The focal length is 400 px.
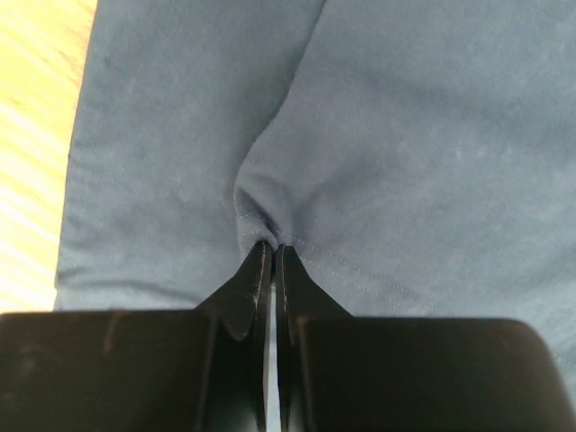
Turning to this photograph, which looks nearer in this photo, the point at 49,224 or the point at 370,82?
the point at 370,82

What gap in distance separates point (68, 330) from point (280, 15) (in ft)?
0.36

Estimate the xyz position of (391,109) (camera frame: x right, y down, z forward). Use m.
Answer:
(0.033, -0.034, 0.129)

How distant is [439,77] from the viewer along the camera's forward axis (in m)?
0.12

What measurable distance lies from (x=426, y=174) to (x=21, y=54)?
0.446ft

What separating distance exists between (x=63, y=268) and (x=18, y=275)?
0.02 metres

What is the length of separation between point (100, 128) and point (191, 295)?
7.3 centimetres

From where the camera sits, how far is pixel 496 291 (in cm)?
16.0

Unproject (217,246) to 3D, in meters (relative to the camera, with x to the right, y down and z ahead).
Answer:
(-0.027, 0.011, 0.153)

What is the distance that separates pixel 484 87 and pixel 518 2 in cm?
2.4

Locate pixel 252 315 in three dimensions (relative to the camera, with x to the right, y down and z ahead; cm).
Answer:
(-0.7, 2.0, 8.1)

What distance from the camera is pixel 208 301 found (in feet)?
0.30

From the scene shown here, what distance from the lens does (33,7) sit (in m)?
0.12

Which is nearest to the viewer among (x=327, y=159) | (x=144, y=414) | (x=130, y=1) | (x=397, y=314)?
(x=144, y=414)

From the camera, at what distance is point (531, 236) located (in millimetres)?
148

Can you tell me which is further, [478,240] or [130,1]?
[478,240]

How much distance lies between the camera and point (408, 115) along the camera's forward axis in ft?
0.42

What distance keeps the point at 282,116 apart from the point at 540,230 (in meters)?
0.10

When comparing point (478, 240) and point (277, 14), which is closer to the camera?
point (277, 14)

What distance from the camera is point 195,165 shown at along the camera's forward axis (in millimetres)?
138

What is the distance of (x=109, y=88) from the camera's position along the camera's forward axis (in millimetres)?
126

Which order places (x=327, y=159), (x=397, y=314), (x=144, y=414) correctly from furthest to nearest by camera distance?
(x=397, y=314), (x=327, y=159), (x=144, y=414)

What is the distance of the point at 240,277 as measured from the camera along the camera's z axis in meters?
0.11
